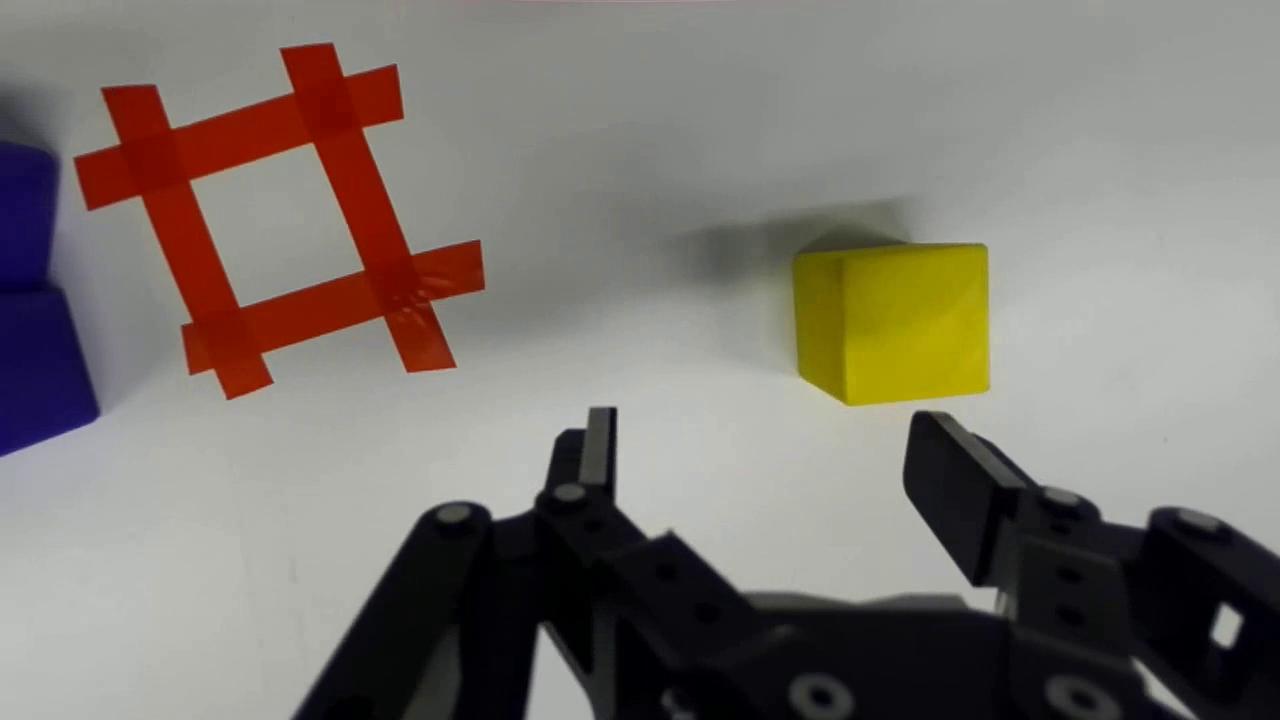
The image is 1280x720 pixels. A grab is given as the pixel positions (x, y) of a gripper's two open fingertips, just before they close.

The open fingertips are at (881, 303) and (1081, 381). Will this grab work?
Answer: No

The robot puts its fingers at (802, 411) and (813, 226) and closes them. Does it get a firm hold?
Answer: Yes

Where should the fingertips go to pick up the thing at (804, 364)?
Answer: [[816, 408], [953, 228]]

